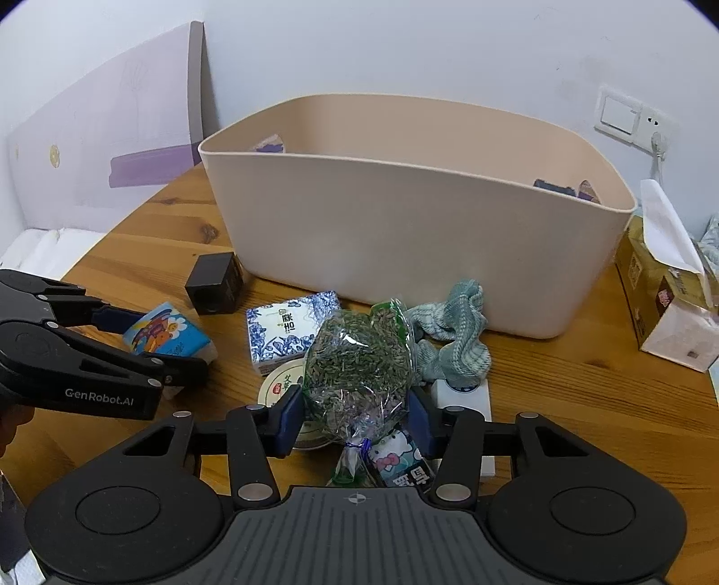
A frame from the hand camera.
What's the depth of the point at 426,560 in this frame? Answer in centimetres. No need to be exact. Just the number.
4

How far from the camera would you say the point at 331,101 is? Answer in centimetres. No need to be exact. Just the number.
31

Roughly how far is the point at 426,560 from the point at 331,101 in the actual scene? Answer in centimetres. No need to be exact. Just the number.
38

Is the point at 298,318 more than 40 centimeters from where the picture was taken? (Y/N)
N.

Say the depth of the point at 536,237. Answer in centimetres. No need to be exact. Just the number.
15

